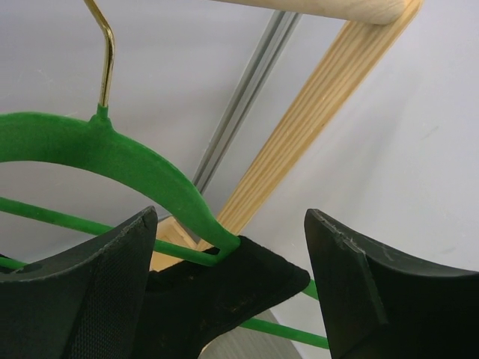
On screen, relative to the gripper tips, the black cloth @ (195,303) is lower.
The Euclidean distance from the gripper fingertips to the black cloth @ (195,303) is 7 centimeters.
